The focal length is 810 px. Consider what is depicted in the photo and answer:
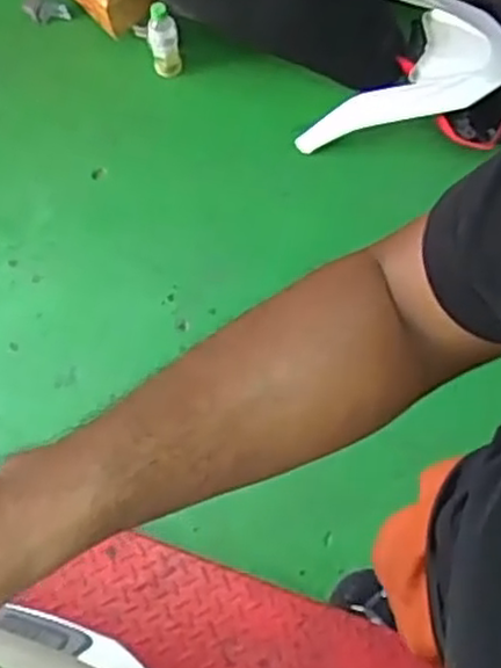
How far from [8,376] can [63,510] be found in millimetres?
1224

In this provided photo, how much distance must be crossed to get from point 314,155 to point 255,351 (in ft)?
4.281

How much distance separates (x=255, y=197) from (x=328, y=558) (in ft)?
2.351

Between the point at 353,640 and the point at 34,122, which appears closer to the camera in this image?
the point at 353,640

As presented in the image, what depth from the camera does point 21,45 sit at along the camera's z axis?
5.388 ft

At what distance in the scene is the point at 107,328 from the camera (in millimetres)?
1543

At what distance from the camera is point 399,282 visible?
422 millimetres

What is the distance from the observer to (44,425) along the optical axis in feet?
4.913

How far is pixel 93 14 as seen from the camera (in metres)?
1.674

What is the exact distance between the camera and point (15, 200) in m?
1.603

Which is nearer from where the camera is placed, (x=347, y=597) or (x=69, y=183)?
(x=347, y=597)

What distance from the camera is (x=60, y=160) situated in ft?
5.288

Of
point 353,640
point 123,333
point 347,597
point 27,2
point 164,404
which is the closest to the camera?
point 164,404

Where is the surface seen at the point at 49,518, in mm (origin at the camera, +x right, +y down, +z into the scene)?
(-84, 77, 348)

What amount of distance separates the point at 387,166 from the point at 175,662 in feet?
3.269

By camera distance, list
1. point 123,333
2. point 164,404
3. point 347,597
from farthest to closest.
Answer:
point 123,333, point 347,597, point 164,404

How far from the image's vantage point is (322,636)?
3.949 feet

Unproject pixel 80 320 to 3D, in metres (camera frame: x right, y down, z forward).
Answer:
(-0.321, -0.026, 1.543)

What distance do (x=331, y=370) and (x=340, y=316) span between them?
0.092 feet

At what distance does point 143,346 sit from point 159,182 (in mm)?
344

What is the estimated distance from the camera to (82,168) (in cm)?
162.0

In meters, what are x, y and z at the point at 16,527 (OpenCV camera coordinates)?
(-0.096, 0.079, 0.342)
